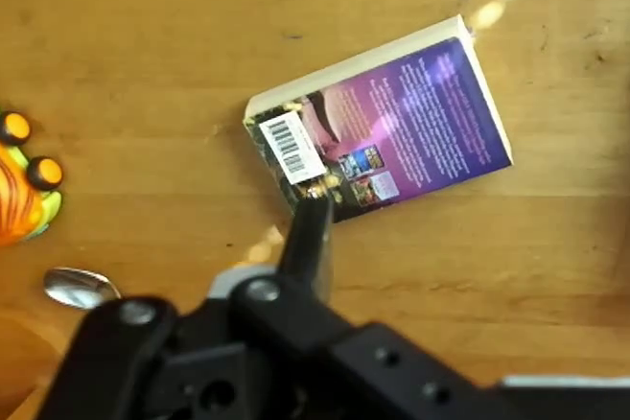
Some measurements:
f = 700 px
**Question:** Quick one: is the purple paperback book under 200 mm wide? Return a boolean.
**Answer:** true

**Question:** From end to end, how long is the purple paperback book?
**Answer:** 169 mm

**Question:** The wooden desk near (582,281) is how far from the spoon near (81,288)?
**Answer:** 420 mm

